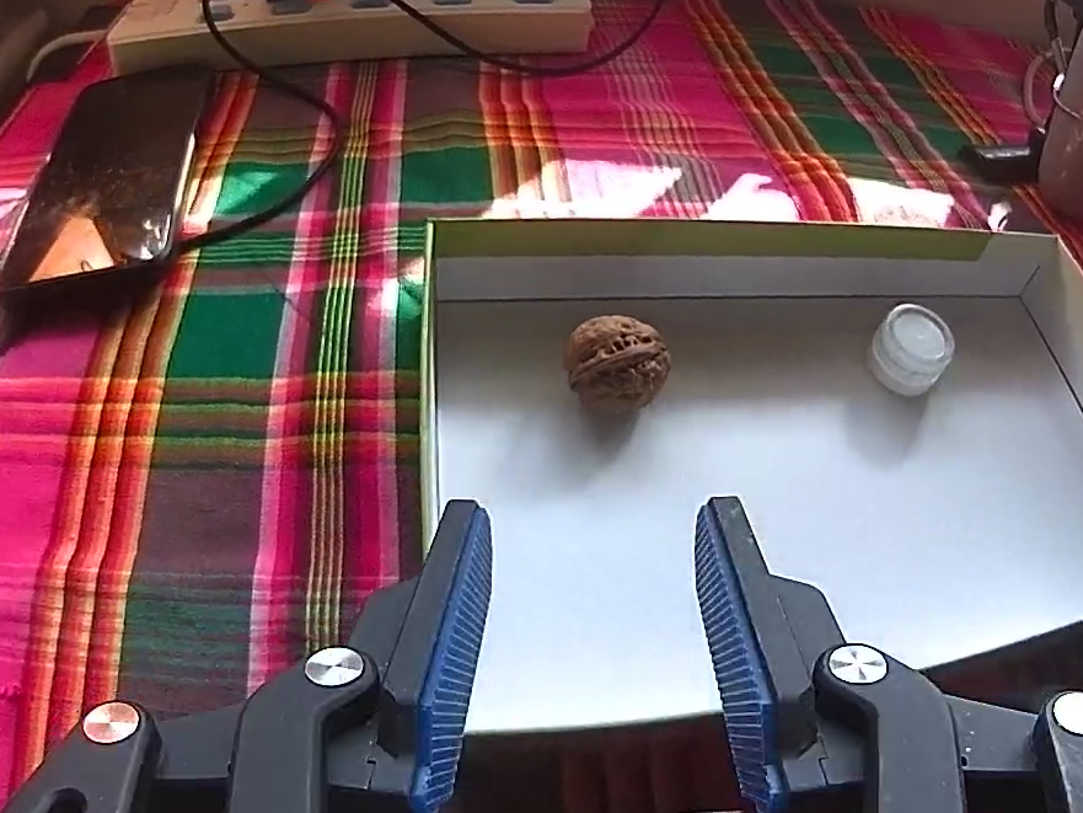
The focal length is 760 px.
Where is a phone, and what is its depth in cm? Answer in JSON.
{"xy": [101, 210], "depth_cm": 24.1}
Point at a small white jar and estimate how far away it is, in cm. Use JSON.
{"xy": [913, 343], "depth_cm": 23.2}
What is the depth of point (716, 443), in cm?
22.0
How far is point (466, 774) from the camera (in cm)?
15.0
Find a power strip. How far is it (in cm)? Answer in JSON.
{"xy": [525, 5], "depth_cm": 35.4}
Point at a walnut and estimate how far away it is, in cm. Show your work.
Pixel: (614, 354)
Edges: (566, 363), (670, 363)
Span in the image = 670 - 566 = 104 px
Real span ~ 3.0 cm
Depth = focal length * real span / span in the image = 760 * 3.0 / 104 = 21.9 cm
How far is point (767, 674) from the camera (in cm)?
7.6
